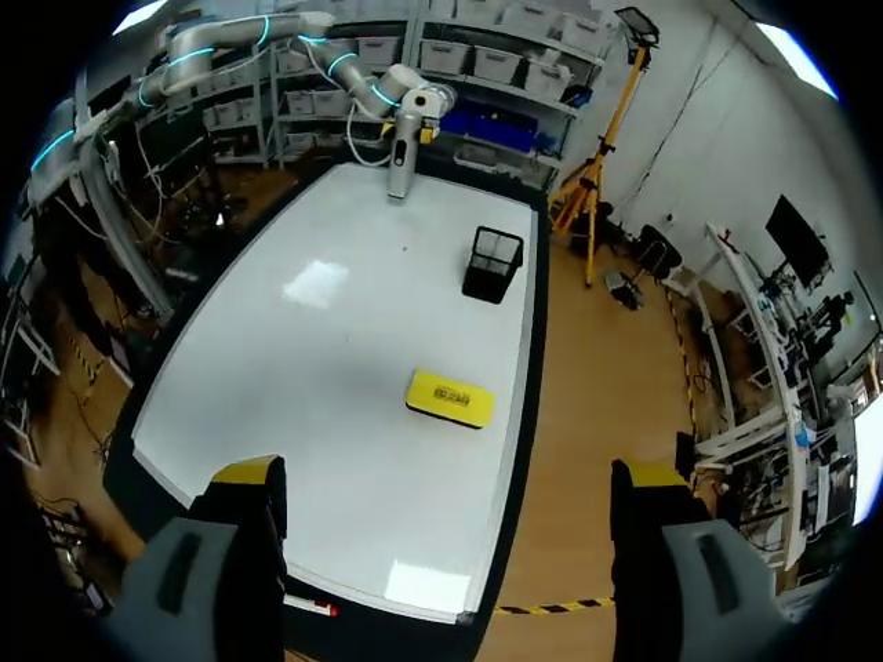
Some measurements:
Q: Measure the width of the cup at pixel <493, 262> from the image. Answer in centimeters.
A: 7.3
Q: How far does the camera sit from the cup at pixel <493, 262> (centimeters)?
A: 42.2
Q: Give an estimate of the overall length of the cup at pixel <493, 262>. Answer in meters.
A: 0.123
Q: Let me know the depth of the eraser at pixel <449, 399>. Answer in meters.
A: 0.366
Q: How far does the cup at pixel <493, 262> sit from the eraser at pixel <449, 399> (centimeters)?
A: 20.9
